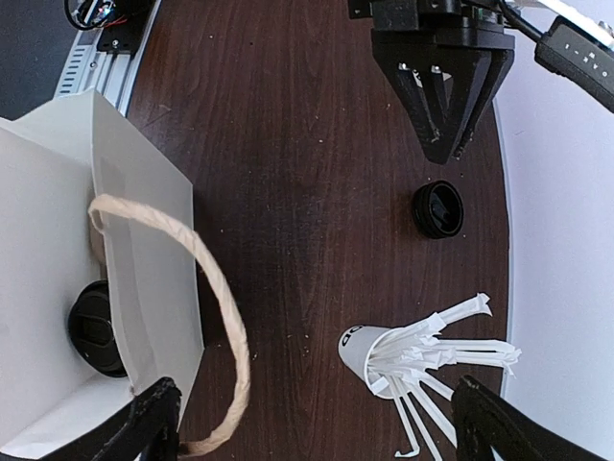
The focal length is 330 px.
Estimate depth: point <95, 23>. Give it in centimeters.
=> 37.2 centimeters
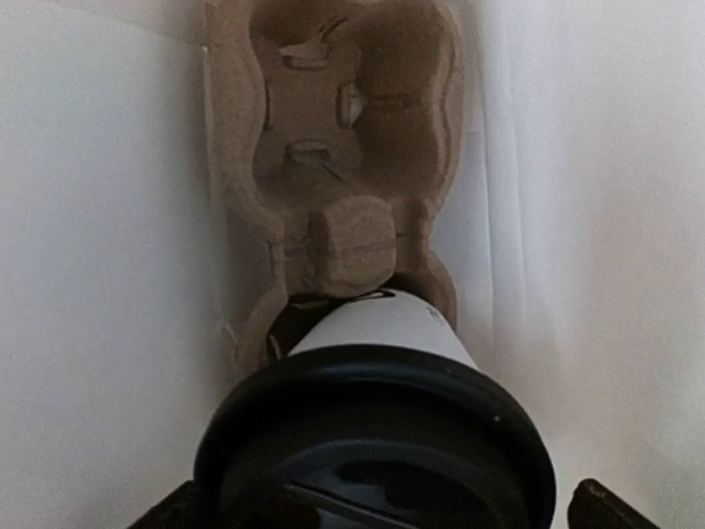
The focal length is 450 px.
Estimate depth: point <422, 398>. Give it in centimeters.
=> 8.1 centimeters
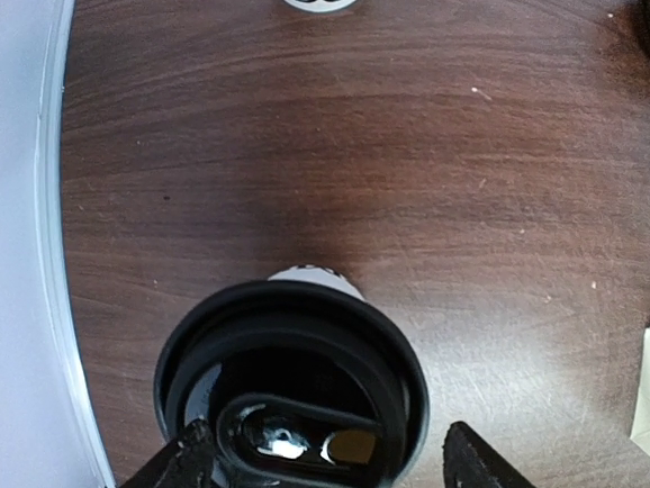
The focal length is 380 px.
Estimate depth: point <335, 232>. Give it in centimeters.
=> 21.6 centimeters
